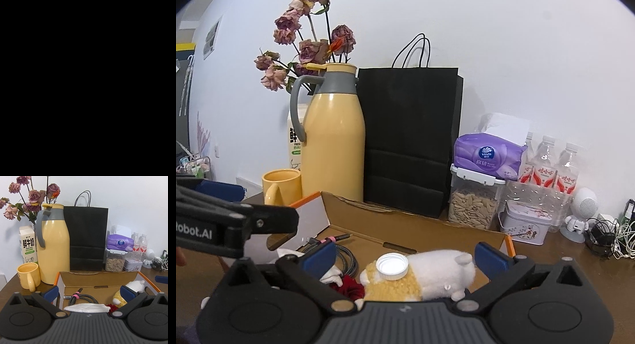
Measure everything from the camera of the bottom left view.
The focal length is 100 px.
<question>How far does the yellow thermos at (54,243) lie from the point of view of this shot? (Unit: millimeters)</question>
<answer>323 millimeters.</answer>
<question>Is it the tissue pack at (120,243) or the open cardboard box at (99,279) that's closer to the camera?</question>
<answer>The open cardboard box.</answer>
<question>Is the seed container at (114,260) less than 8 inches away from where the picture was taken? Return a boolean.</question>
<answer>False</answer>
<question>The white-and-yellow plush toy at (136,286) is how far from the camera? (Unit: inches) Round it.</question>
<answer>10 inches.</answer>
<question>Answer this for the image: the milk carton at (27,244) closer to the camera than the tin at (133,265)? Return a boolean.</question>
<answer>True</answer>
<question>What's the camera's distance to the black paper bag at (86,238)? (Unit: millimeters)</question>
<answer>462 millimeters.</answer>
